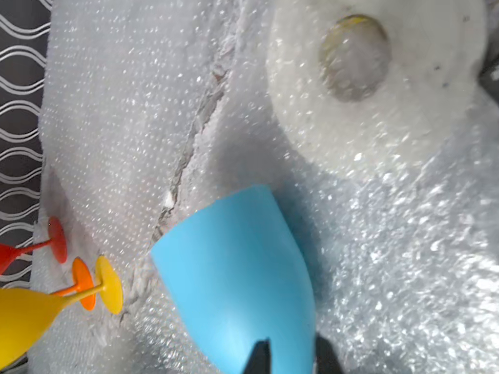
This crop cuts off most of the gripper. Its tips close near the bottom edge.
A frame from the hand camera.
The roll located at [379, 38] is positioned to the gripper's right.
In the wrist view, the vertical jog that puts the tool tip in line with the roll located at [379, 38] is 2.8 inches up.
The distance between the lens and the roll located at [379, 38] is 6.7 inches.
